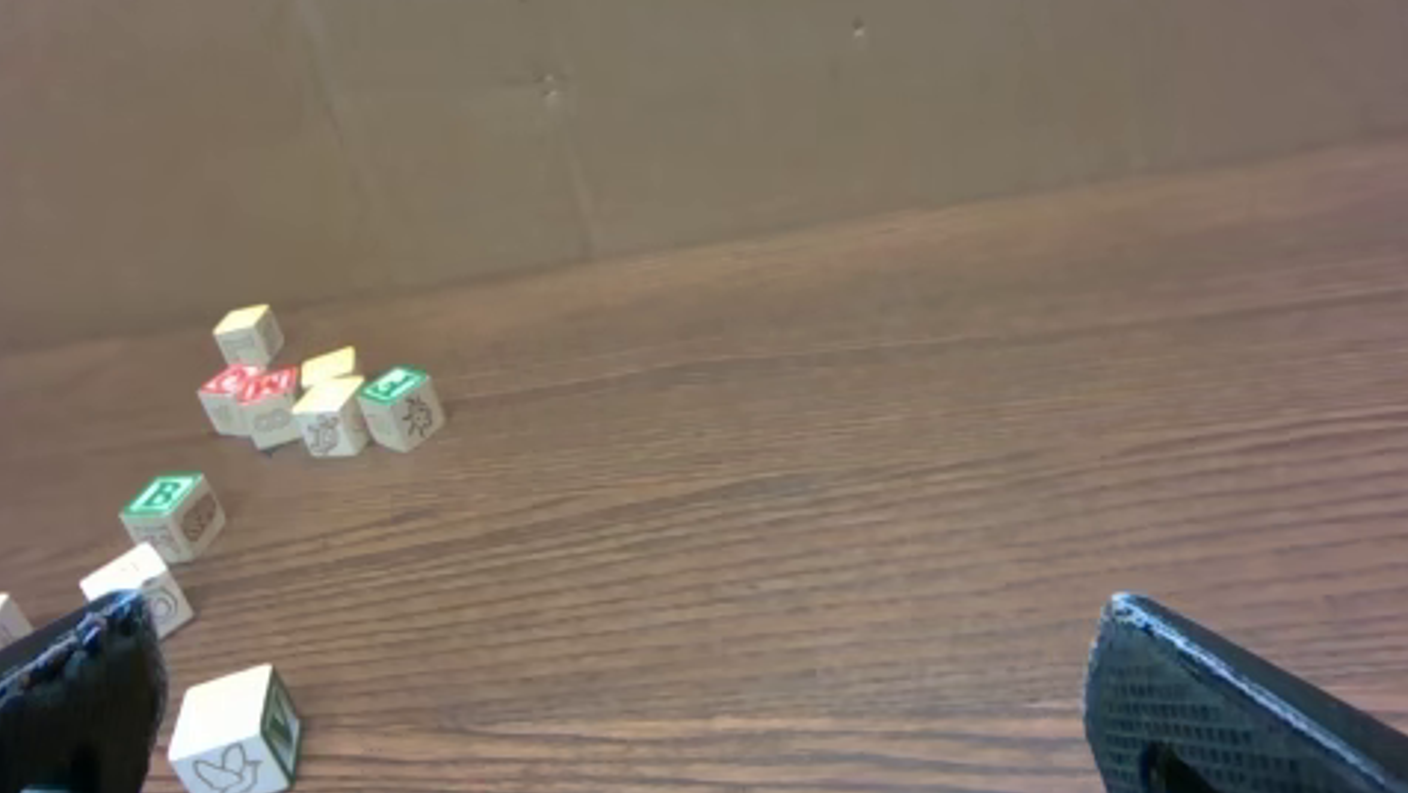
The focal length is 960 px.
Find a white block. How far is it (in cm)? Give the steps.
Location: (235, 729)
Edges: (169, 760), (299, 719)
Size in pixels = √((299 - 169)² + (760 - 719)²) = 136 px
Actual size ≈ 4.2 cm
Distance from the camera = focal length × actual size / size in pixels = 960 × 4.2 / 136 = 29.6 cm
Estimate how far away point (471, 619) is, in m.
0.37
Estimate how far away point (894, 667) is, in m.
0.30
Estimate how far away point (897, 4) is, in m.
0.54
